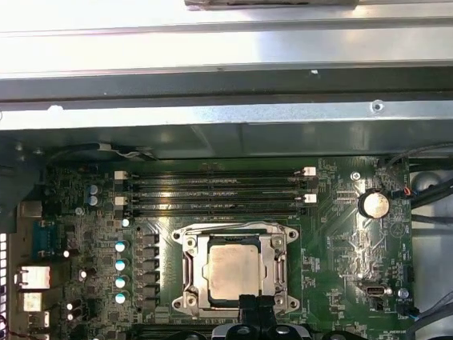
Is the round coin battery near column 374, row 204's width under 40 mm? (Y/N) Y
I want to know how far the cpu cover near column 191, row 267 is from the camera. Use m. 0.255
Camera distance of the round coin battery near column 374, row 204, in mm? 250
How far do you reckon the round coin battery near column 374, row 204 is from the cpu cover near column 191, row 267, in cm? 15.3
